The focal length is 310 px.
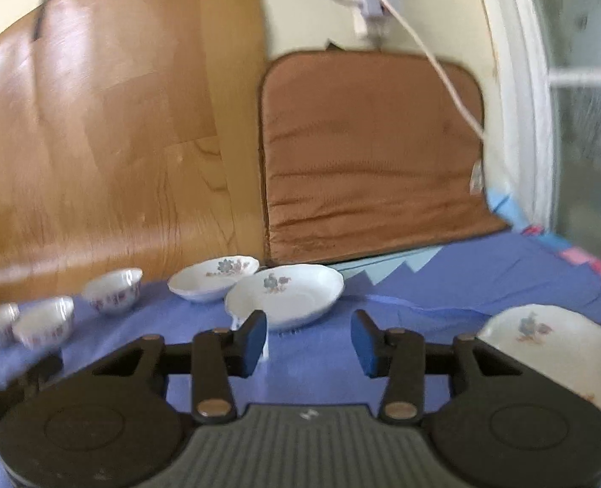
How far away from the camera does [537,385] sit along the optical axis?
5.2cm

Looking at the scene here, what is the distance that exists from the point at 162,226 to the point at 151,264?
61mm

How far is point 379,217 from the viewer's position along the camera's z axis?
454 mm

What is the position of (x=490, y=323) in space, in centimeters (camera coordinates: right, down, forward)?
(12.2, 5.1, 17.2)

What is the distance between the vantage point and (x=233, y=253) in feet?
1.517

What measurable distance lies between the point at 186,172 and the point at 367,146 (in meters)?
0.268

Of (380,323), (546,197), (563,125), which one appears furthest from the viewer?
(546,197)

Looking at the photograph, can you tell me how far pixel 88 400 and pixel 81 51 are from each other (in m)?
0.540

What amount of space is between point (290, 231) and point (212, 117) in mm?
201

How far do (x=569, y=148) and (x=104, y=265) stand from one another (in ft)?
2.615

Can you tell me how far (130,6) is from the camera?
325 millimetres

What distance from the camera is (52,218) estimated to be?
0.430 meters

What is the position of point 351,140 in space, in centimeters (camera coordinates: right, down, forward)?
(7.2, -14.6, 42.5)

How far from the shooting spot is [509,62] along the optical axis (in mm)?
386

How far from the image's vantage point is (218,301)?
337mm

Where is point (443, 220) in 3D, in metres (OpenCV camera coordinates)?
(0.218, -0.037, 0.449)

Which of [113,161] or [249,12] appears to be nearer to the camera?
[249,12]

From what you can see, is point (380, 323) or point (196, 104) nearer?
point (380, 323)

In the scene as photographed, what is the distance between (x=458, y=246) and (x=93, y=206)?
1.794ft

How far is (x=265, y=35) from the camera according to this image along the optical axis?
1.246 feet

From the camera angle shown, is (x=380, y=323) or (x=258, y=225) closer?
(x=380, y=323)

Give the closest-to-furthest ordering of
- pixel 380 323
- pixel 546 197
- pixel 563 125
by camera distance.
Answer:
pixel 380 323, pixel 563 125, pixel 546 197

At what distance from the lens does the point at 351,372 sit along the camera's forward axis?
20.0cm
